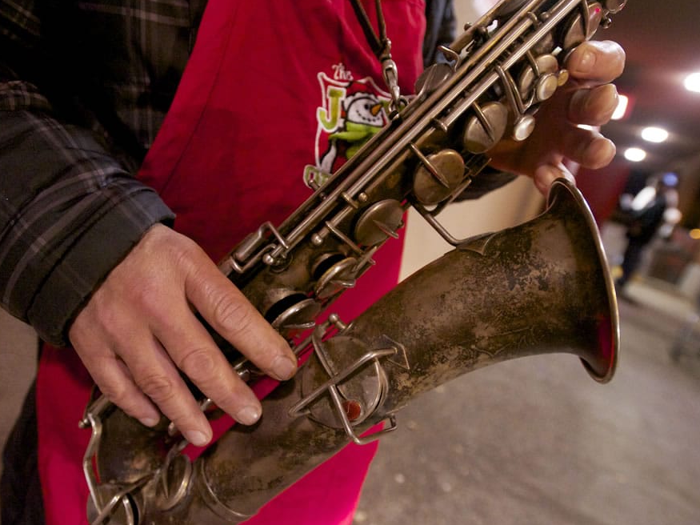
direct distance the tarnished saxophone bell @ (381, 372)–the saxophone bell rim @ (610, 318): 13.0 centimetres
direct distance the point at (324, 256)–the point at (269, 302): 4.6 centimetres
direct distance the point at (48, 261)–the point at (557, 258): 27.6 centimetres
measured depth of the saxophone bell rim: 26.5 centimetres
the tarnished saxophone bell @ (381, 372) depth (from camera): 28.2 centimetres
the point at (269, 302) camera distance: 29.4 centimetres
